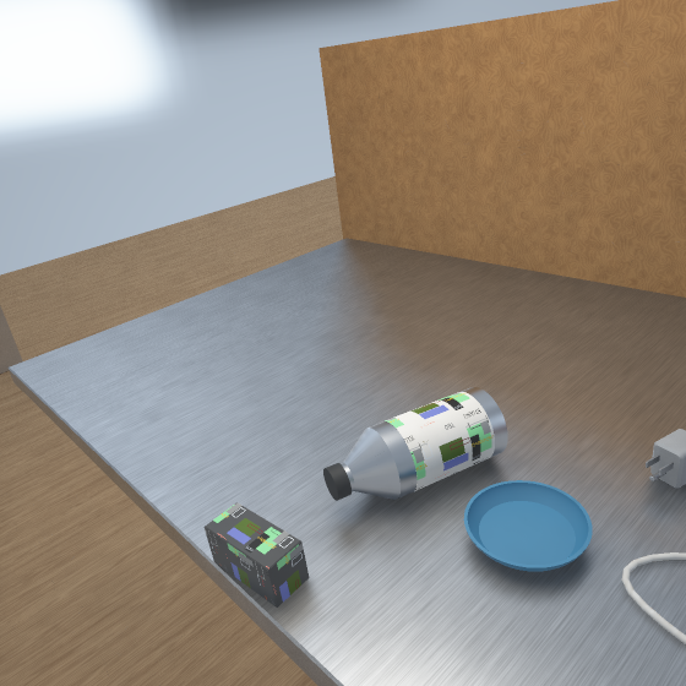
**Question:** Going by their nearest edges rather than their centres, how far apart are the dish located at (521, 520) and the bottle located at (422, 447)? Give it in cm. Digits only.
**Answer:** 3.0

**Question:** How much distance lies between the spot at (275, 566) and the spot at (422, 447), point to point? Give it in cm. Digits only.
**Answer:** 16.0

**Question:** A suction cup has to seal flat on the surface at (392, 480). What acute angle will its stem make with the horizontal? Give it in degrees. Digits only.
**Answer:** 5

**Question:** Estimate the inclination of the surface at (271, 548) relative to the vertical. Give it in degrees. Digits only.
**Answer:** 90

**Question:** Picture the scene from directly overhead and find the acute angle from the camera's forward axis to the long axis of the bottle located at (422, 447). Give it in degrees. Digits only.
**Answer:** 67

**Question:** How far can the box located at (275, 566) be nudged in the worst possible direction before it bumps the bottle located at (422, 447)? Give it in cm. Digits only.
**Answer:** 6.0

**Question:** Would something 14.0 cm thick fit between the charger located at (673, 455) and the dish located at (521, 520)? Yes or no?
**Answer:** No.

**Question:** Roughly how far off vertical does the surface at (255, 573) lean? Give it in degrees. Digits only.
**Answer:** 0

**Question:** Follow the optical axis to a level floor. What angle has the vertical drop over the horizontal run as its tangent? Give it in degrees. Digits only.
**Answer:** 26

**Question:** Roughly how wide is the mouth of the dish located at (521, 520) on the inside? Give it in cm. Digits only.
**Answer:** 9.2

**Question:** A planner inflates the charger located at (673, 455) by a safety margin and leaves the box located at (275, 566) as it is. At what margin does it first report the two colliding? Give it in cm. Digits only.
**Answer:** 29.9

